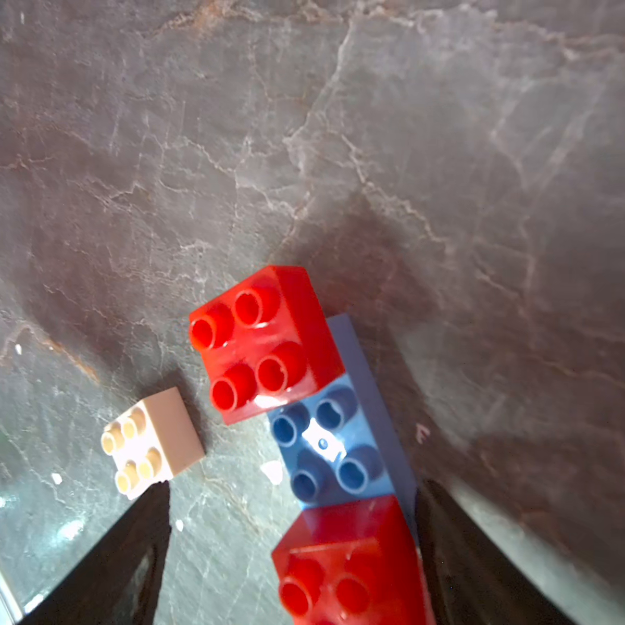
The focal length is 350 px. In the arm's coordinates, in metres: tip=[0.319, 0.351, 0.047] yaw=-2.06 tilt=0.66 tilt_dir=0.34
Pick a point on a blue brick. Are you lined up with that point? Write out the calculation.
Blue brick: pixel (333, 433)
Going straight down, the gripper lands at: (303, 492)
Offset right in the image ≈ 0.008 m
Offset up in the image ≈ 0.018 m
Image right, in the arm's axes = (cos(yaw), sin(yaw)) = (cos(-2.06), sin(-2.06)) = (-0.470, -0.883)
Image up, in the arm's axes = (-sin(yaw), cos(yaw)) = (0.883, -0.470)
Move = offset right × image right + offset up × image up = 0.008 × (-0.470, -0.883) + 0.018 × (0.883, -0.470) = (0.012, -0.016) m
New position = tip + move = (0.319, 0.351) + (0.012, -0.016) = (0.331, 0.335) m
Length of the move = √(0.012² + (-0.016)²) = 0.02000 m
Lined up (within 0.02 m)? 0.02000 ≥ 0.02, so no
